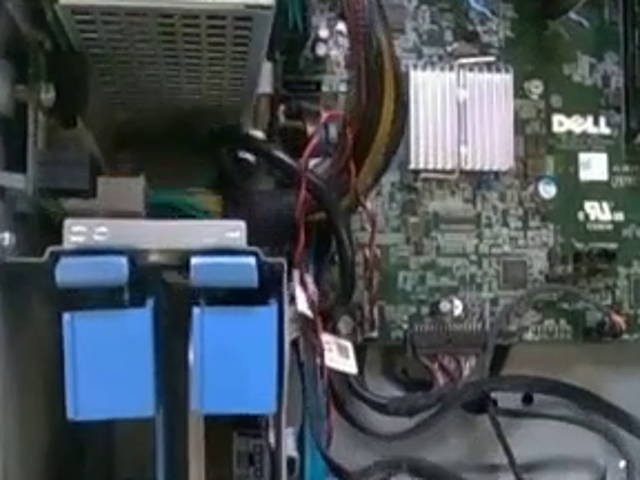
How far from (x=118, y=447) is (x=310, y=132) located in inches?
5.70

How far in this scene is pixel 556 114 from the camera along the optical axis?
1.239 ft

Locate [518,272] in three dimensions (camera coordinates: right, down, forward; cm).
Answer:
(8.3, 1.4, 36.8)

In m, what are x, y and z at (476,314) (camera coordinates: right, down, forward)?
(0.065, 0.031, 0.364)

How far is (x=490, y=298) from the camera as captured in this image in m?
0.366

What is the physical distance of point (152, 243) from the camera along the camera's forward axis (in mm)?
213

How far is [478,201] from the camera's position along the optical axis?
369 mm

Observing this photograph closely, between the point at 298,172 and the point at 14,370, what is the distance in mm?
106

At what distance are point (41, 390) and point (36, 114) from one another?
82 mm

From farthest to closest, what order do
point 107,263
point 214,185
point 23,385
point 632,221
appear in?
point 632,221
point 214,185
point 23,385
point 107,263

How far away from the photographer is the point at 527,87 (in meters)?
0.376

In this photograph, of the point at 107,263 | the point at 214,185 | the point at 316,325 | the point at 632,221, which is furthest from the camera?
the point at 632,221

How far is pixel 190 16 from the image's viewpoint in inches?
8.72

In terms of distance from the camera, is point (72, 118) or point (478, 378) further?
point (478, 378)

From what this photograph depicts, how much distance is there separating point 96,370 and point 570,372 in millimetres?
237

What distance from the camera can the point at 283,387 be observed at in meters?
0.218

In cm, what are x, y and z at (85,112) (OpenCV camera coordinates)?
(-6.8, -3.7, 25.8)

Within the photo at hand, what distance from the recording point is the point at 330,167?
30.6 centimetres

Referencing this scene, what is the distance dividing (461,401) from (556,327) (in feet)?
0.174

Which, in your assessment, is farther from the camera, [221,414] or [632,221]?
[632,221]

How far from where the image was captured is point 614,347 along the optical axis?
384mm

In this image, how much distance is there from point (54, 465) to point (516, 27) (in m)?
0.254

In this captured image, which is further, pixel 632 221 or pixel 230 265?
pixel 632 221
